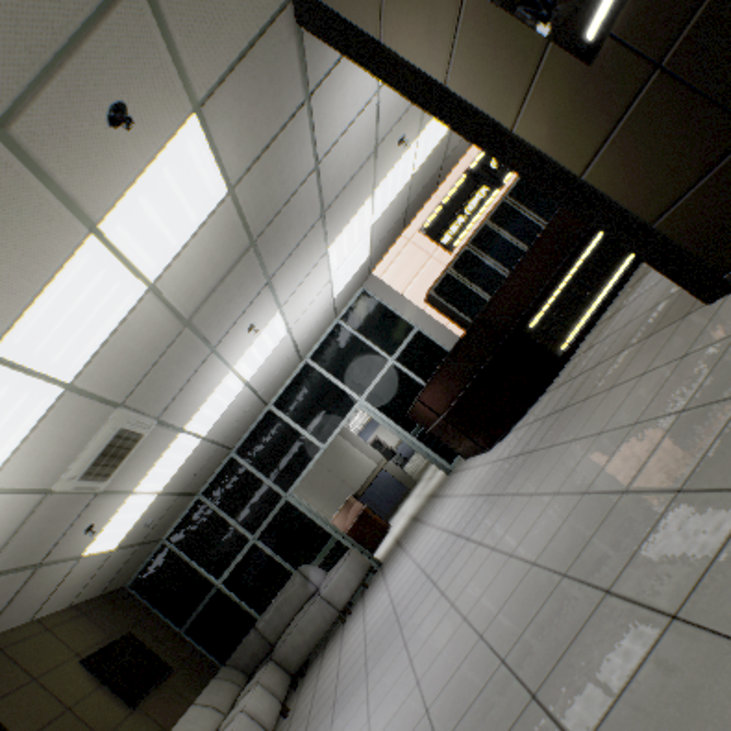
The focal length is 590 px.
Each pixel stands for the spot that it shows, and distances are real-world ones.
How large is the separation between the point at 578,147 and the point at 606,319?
12.6 feet

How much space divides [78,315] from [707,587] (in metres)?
3.92

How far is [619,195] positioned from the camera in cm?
363

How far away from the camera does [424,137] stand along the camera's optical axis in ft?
28.3

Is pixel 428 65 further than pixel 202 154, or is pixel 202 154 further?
pixel 202 154

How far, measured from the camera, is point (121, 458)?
6.06 m

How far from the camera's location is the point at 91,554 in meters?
7.33

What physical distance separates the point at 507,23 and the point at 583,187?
40.9 inches

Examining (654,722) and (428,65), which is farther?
(428,65)

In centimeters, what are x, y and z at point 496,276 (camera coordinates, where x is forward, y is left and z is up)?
(1052, -224, 147)

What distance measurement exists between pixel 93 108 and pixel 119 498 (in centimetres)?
504

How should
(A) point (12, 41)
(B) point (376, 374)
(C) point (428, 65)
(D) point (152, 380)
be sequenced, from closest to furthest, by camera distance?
(A) point (12, 41)
(C) point (428, 65)
(D) point (152, 380)
(B) point (376, 374)

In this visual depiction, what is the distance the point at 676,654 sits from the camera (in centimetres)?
168

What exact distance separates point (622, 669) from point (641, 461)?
134cm

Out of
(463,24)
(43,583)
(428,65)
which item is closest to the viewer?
(463,24)

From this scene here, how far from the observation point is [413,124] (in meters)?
7.84

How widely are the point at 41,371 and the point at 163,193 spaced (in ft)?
4.90

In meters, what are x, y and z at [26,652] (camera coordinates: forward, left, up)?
(6.29, 3.87, -3.28)

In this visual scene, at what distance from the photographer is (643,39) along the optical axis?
2769 millimetres

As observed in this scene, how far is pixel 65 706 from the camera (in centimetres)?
591

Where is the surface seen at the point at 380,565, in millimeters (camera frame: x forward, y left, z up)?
(9923, -239, -3481)

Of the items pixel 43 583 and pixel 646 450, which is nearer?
pixel 646 450

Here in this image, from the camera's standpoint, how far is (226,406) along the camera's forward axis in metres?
8.38
